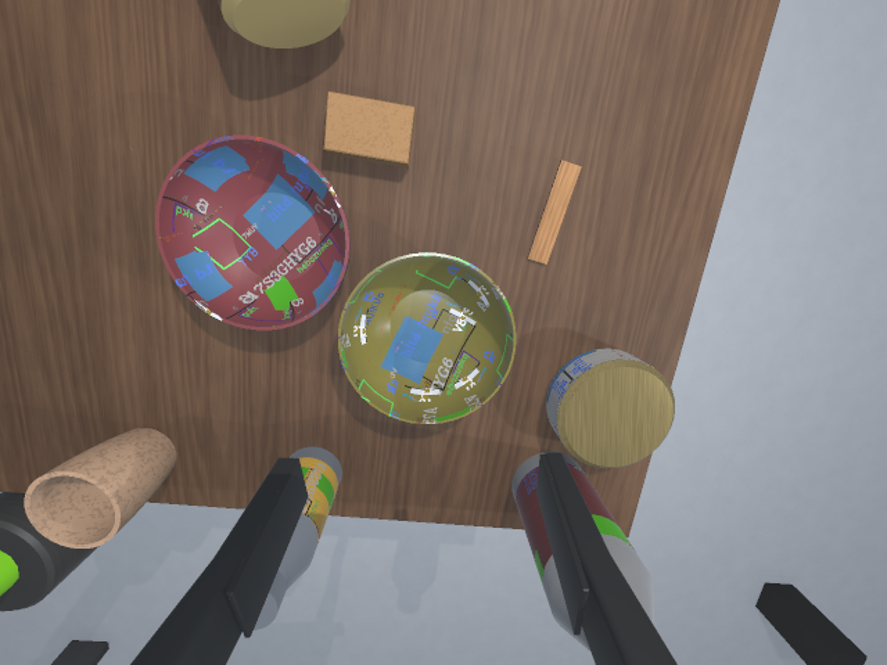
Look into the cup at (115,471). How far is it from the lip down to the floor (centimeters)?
6.0
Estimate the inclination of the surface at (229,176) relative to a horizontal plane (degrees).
46
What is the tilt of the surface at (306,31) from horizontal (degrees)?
90
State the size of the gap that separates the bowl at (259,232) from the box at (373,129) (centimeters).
1.5
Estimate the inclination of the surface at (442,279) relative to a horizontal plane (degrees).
40
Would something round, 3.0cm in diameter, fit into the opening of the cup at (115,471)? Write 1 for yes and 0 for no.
1
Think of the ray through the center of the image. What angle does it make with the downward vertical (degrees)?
15
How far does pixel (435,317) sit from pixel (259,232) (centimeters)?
13.3
